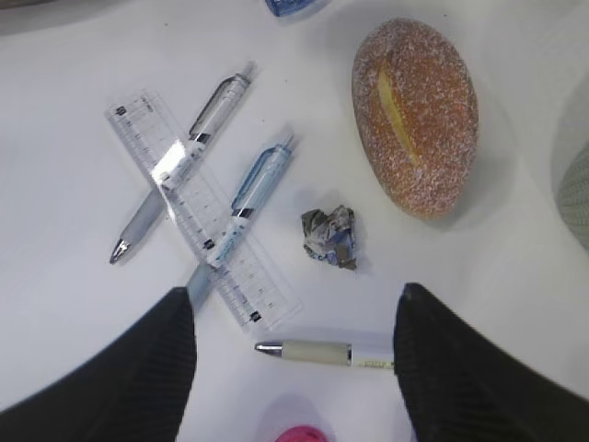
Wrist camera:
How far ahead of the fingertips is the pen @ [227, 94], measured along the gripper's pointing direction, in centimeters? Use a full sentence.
The forward distance from the fingertips along the gripper's pointing direction to the pen @ [227, 94] is 18.9 cm.
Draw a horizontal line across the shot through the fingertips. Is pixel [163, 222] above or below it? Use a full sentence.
Pixel [163, 222] appears above the fingertips in the shot.
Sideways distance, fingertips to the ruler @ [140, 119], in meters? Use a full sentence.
To be in line with the ruler @ [140, 119], the fingertips should slide 0.092 m left.
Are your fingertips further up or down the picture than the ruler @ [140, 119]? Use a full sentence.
The fingertips are further down in the picture.
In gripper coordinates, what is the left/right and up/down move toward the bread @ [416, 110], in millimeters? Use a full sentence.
To center the bread @ [416, 110] on the tool axis, the gripper moves 65 mm right and 22 mm up.
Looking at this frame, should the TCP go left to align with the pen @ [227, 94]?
yes
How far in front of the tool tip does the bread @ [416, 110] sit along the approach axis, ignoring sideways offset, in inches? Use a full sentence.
Ignoring sideways offset, the bread @ [416, 110] is ahead of the fingertips along the approach axis by 5.0 in.
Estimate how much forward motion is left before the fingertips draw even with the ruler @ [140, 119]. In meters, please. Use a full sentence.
Along where the gripper points, the separation between its tips and the ruler @ [140, 119] is 0.185 m.
